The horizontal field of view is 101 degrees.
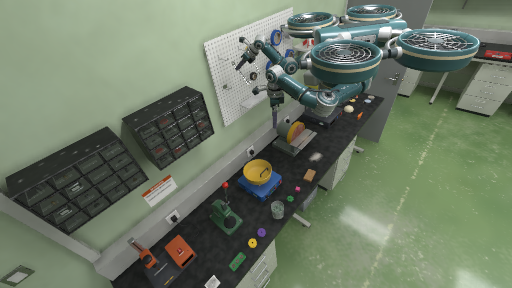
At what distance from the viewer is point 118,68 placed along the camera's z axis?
3.226 feet

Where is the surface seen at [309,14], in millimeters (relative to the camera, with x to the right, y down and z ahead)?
(303, -734, 1206)

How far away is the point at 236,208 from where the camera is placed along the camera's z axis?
1.59 metres

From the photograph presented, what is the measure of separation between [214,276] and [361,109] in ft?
6.91

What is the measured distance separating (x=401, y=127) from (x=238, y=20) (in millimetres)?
3162

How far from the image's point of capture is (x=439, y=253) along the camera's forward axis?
2.02m

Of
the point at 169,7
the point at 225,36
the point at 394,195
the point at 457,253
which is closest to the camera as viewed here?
the point at 169,7

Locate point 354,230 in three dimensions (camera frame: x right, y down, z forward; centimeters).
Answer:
(104.9, 92.1, 226.5)

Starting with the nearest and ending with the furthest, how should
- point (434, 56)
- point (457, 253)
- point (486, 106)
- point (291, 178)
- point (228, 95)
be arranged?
point (434, 56), point (228, 95), point (291, 178), point (457, 253), point (486, 106)

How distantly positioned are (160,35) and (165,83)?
0.24 meters

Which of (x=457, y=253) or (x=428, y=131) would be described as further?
(x=428, y=131)

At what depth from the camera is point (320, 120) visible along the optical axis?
212.0 centimetres

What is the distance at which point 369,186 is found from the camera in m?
2.64

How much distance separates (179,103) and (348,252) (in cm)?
209.8

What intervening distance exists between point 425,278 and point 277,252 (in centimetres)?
132.3

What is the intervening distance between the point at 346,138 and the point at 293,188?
774mm

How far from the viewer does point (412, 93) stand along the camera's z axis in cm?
400.0

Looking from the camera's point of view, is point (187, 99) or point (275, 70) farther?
point (187, 99)

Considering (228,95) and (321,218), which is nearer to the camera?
(228,95)

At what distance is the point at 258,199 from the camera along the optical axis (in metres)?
1.61

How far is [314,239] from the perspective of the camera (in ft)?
7.35

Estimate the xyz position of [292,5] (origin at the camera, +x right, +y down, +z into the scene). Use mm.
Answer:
(292, -1108, 1701)

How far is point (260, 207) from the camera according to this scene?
62.07 inches
